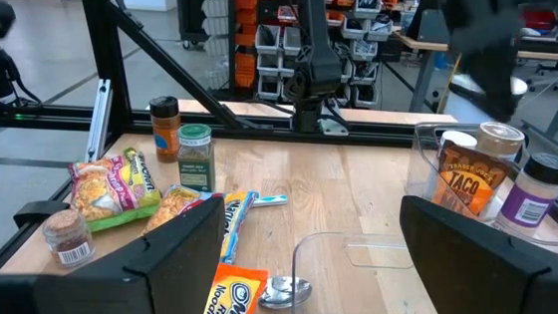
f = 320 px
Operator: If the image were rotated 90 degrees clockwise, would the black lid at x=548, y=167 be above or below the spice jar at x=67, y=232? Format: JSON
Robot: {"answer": "below"}
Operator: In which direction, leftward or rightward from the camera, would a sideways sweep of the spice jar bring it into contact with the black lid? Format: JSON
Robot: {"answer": "rightward"}
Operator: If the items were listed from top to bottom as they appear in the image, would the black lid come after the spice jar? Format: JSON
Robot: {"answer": "no"}
